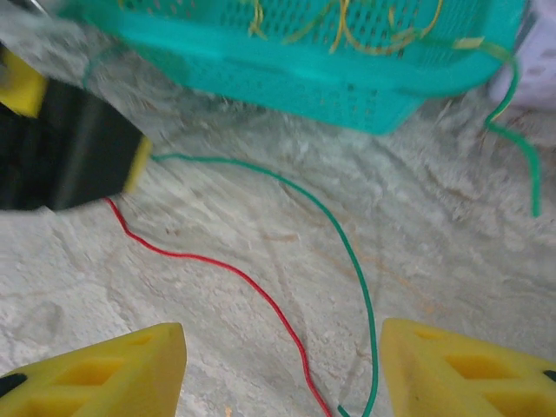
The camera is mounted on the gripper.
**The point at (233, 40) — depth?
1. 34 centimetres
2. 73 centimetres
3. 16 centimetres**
3

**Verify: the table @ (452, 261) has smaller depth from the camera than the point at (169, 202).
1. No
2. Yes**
2

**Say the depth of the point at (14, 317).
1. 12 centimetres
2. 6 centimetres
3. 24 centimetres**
3

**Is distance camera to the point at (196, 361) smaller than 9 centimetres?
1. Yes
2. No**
2

